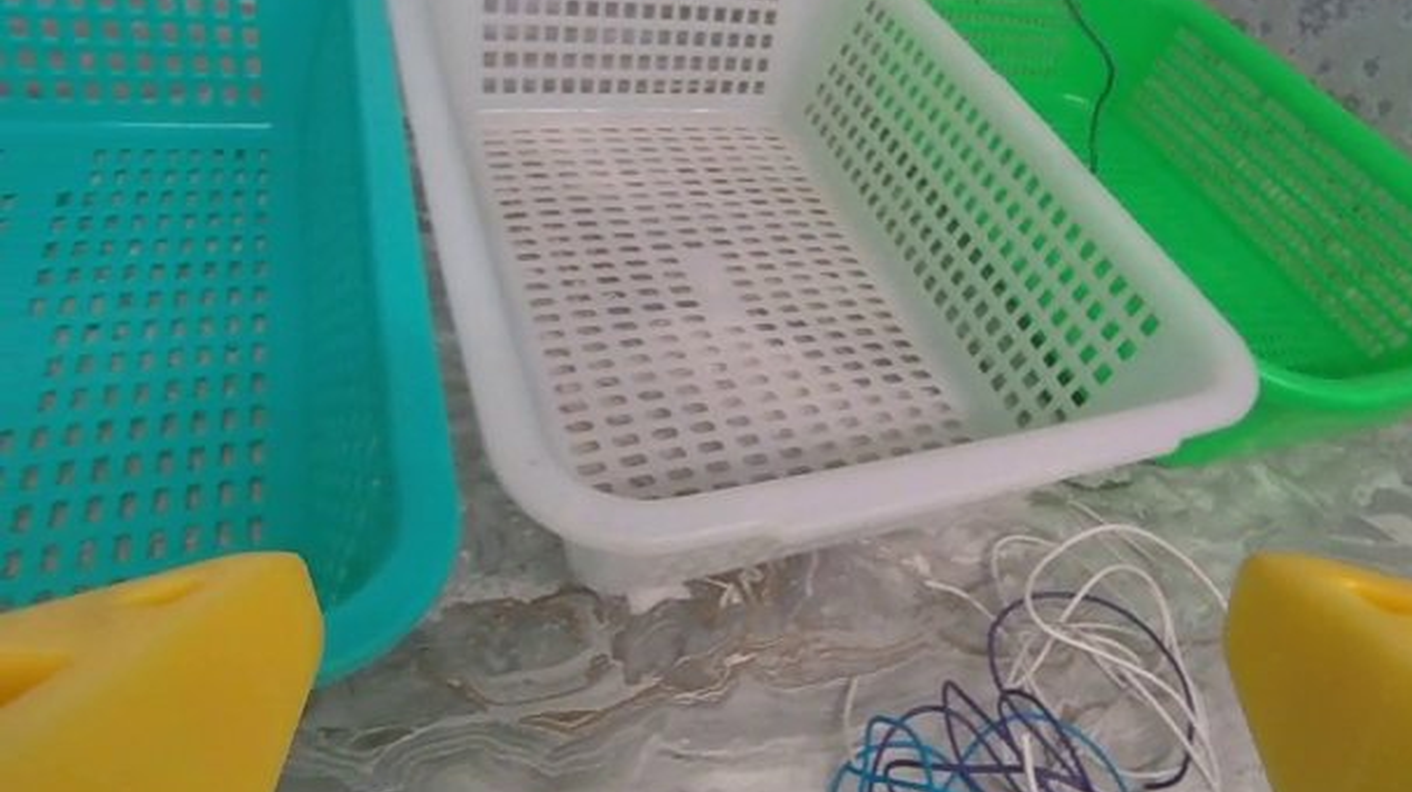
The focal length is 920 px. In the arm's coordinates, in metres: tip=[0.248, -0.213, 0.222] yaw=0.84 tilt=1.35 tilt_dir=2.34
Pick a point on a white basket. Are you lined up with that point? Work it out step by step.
White basket: pixel (795, 294)
Where the gripper would land if lowered straight down: below the image
Gap right in the image ~ 0.066 m
Gap up in the image ~ 0.278 m
Image right, in the arm's axes = (cos(yaw), sin(yaw)) = (cos(0.84), sin(0.84)) = (0.667, 0.745)
Image up, in the arm's axes = (-sin(yaw), cos(yaw)) = (-0.745, 0.667)
Move = gap right * image right + gap up * image up = 0.066 * (0.667, 0.745) + 0.278 * (-0.745, 0.667) = (-0.163, 0.235) m
Goal = tip + move = (0.248, -0.213) + (-0.163, 0.235) = (0.085, 0.022) m
Length of the move = sqrt((-0.163)**2 + 0.235**2) = 0.286 m
Lined up (within 0.02 m)? 0.286 >= 0.02, so no
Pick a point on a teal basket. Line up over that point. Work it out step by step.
Teal basket: pixel (220, 378)
Where the gripper would land if lowered straight down: below the image
Gap right in the image ~ -0.149 m
Gap up in the image ~ 0.174 m
Image right, in the arm's axes = (cos(yaw), sin(yaw)) = (cos(0.84), sin(0.84)) = (0.667, 0.745)
Image up, in the arm's axes = (-sin(yaw), cos(yaw)) = (-0.745, 0.667)
Move = gap right * image right + gap up * image up = -0.149 * (0.667, 0.745) + 0.174 * (-0.745, 0.667) = (-0.229, 0.005) m
Goal = tip + move = (0.248, -0.213) + (-0.229, 0.005) = (0.019, -0.208) m
Length of the move = sqrt((-0.229)**2 + 0.005**2) = 0.229 m
Lined up already (within 0.02 m)? 0.229 >= 0.02, so no
